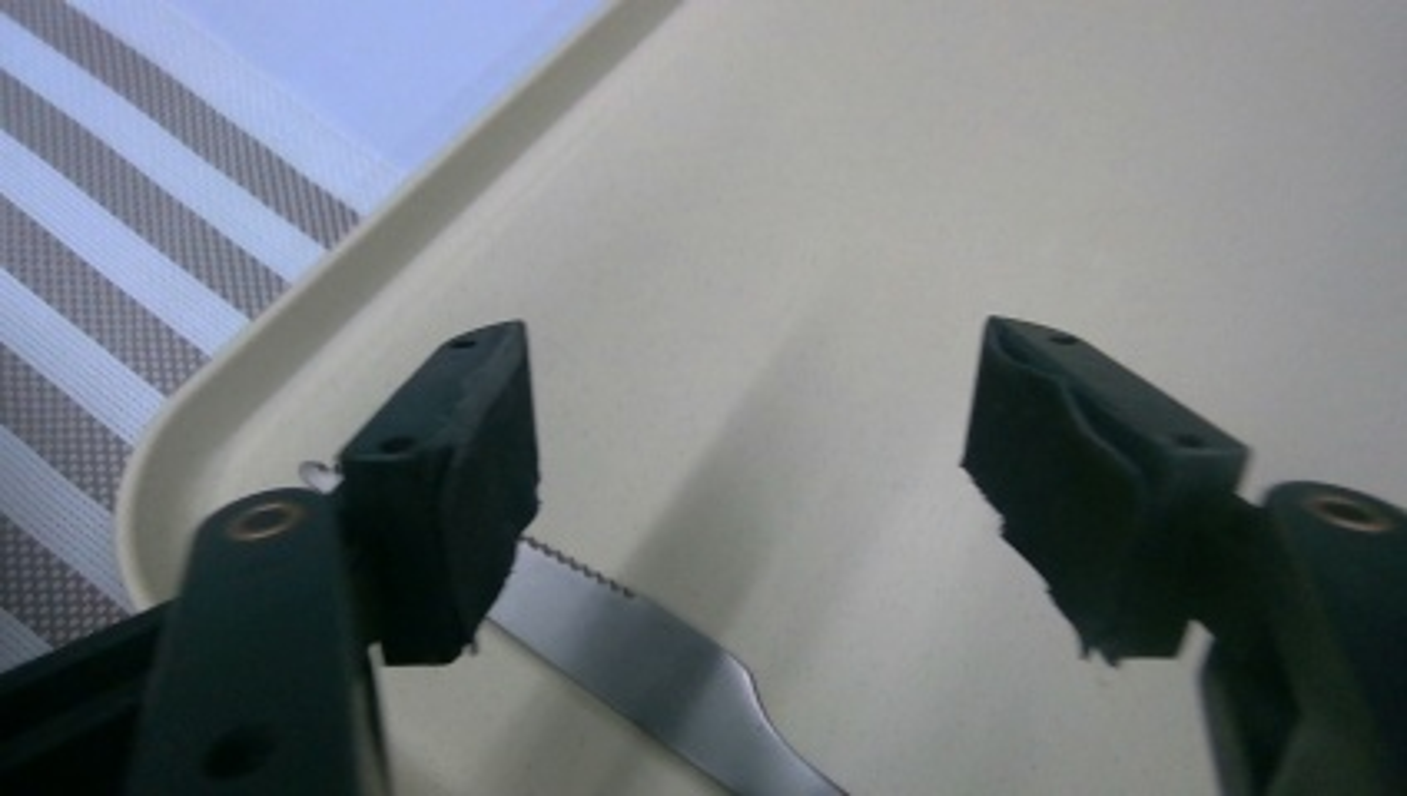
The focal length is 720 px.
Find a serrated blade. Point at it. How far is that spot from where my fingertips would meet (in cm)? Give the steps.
Where the fingertips would meet: pixel (768, 411), depth: about 11.2 cm
Serrated blade: pixel (579, 588), depth: about 14.5 cm
Ahead = object depth - fingertip depth = 14.5 - 11.2 = 3.3 cm
Right of the fingertips: about -3.5 cm
Down from the fingertips: about 3.6 cm
Straight-line distance = sqrt(ahead^2 + right^2 + down^2) = sqrt(3.3^2 + (-3.5)^2 + 3.6^2) = 6.0 cm
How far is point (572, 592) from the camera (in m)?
0.144
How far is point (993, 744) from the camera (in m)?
0.144
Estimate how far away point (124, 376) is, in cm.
15.1
